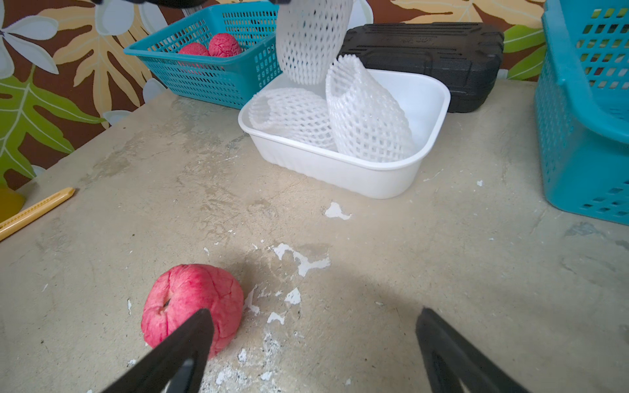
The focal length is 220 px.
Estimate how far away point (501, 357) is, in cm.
16.0
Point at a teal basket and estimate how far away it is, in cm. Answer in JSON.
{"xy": [223, 81], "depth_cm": 37.1}
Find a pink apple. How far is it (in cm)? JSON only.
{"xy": [193, 287], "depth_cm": 16.2}
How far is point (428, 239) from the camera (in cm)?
22.0
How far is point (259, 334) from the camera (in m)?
0.195
